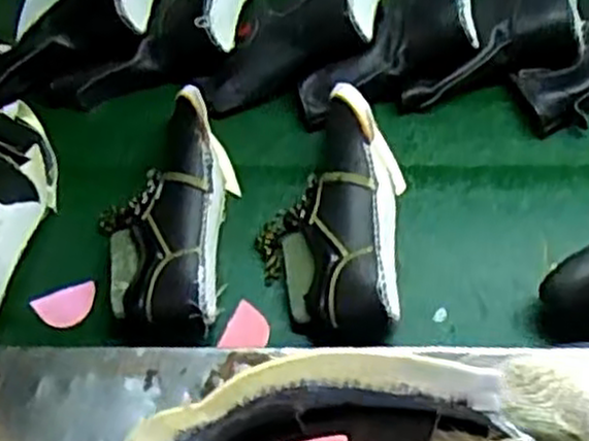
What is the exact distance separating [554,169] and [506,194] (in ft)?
0.23

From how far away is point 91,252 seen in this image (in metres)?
0.94

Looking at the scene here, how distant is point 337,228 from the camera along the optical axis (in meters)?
0.84

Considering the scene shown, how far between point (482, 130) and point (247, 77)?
0.30 metres

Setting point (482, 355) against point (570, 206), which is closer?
point (482, 355)

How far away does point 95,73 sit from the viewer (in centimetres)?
102.2

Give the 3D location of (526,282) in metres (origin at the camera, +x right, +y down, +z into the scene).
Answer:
(0.251, 0.067, 0.864)

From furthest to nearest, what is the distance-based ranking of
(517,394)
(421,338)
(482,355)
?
(421,338), (482,355), (517,394)

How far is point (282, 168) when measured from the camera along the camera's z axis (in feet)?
3.16

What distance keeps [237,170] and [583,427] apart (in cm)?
69.6

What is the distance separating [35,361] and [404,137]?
1.676 feet

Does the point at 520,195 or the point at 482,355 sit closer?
the point at 482,355

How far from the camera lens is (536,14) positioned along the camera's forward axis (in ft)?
3.21

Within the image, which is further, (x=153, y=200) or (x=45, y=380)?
(x=153, y=200)

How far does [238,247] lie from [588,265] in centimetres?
37.4

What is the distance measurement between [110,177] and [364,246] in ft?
1.15

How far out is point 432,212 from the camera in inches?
37.19

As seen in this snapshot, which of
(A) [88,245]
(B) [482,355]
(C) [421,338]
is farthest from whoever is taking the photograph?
(A) [88,245]

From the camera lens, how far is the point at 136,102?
3.328ft

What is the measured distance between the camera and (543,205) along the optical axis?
0.93m

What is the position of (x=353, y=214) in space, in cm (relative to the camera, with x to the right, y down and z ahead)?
(6.2, -0.6, 84.2)

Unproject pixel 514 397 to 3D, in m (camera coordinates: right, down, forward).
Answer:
(0.091, 0.073, 0.331)

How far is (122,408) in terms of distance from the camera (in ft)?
2.46
